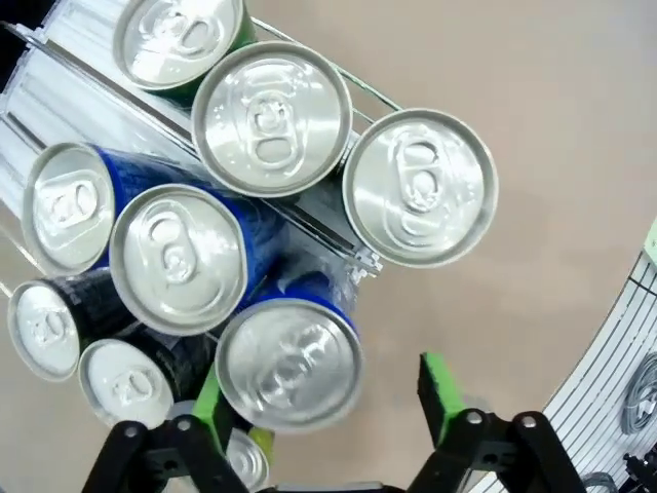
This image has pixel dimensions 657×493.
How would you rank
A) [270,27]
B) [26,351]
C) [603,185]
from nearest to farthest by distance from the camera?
[26,351], [270,27], [603,185]

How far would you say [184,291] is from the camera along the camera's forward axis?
4.68 inches

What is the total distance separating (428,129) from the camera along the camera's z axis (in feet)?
0.38

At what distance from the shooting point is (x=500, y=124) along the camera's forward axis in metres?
0.25

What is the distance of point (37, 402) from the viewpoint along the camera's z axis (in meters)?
0.28

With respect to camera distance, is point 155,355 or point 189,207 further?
point 155,355

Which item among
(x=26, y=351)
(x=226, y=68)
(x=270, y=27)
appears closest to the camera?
(x=226, y=68)

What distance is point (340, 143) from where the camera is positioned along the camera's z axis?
0.373 ft

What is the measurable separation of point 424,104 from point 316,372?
0.21 meters

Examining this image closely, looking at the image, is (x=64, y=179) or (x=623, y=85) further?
(x=623, y=85)

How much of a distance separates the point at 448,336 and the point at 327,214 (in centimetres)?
13.2

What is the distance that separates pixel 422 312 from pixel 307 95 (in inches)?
7.87

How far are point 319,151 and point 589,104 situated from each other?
0.933 feet

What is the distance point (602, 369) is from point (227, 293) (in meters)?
0.56

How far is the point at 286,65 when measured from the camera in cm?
11.1

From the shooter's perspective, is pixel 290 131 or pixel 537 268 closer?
pixel 290 131

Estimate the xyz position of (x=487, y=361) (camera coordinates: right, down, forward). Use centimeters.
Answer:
(12.9, 9.2, 27.6)

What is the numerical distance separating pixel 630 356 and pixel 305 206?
557 millimetres

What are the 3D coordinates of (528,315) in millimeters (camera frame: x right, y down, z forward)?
(164, 55, 272)

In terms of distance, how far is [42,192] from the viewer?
113 mm

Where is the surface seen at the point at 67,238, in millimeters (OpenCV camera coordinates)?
(-100, -4, 116)

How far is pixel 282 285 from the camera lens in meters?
0.14

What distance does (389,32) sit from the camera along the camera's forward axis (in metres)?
0.24
